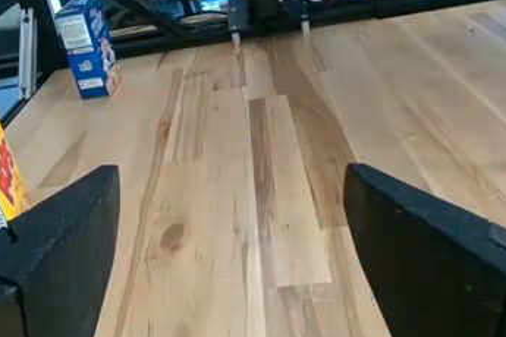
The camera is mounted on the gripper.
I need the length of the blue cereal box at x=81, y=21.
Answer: 13.0 cm
